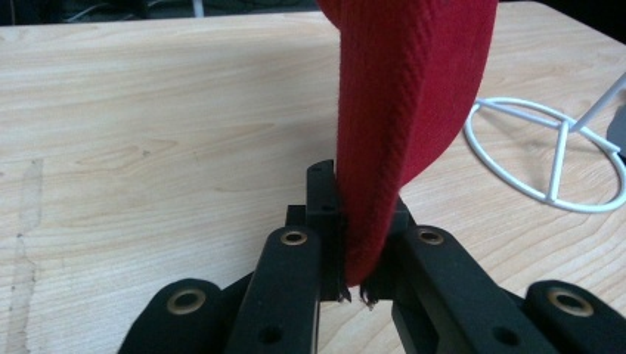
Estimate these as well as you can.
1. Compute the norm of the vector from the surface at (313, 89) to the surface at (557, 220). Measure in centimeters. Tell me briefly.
Around 21.5 centimeters, point to point.
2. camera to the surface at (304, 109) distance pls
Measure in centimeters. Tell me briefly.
Somewhere near 27.0 centimeters.
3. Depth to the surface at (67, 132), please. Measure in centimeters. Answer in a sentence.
I'd estimate 21.8 centimeters.
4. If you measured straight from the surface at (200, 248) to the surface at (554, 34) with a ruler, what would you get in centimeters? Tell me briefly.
roughly 56.6 centimeters
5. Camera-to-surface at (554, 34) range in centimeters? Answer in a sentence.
It's 46.7 centimeters away.
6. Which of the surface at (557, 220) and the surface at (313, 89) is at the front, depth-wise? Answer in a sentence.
The surface at (557, 220) sits closer.
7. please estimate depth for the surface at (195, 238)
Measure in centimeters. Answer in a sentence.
It's about 17.9 centimeters away.
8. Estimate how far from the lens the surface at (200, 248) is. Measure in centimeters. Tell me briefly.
About 17.6 centimeters from the camera.
